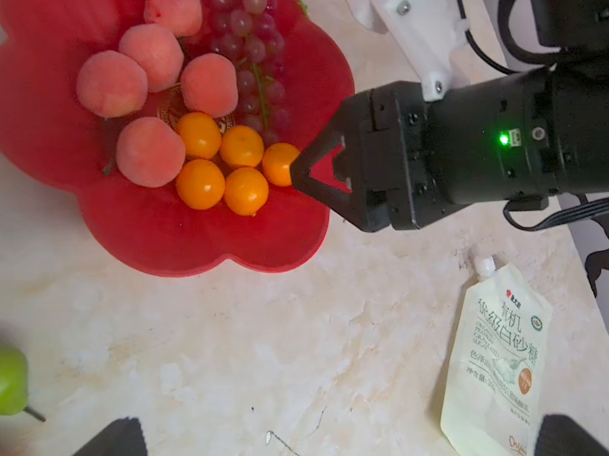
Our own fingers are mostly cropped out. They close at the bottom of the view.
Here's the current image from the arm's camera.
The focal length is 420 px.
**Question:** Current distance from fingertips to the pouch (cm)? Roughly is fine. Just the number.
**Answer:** 38

